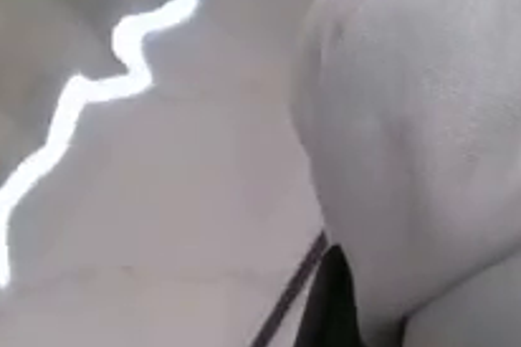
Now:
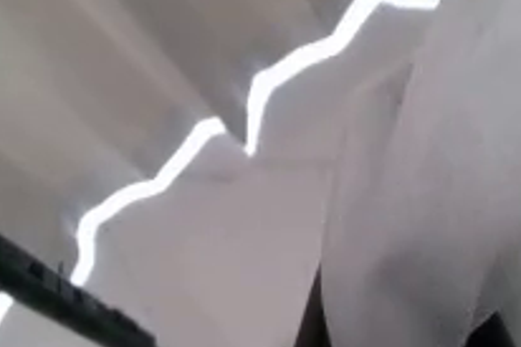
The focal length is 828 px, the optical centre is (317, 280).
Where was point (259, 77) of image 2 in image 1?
out of view
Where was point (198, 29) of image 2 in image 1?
out of view
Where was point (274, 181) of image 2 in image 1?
[40, 303]
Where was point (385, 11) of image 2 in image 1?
[95, 106]
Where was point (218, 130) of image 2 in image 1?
out of view
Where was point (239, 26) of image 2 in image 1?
out of view
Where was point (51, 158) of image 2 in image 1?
out of view
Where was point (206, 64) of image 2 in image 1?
out of view
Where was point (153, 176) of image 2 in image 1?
out of view
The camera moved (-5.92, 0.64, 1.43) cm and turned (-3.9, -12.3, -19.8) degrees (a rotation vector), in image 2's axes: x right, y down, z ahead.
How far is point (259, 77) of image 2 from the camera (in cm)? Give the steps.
In image 1: out of view, so can't triangulate
Estimated depth: about 147.6 cm
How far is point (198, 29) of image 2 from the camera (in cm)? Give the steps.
In image 1: out of view, so can't triangulate
Estimated depth: about 135.0 cm
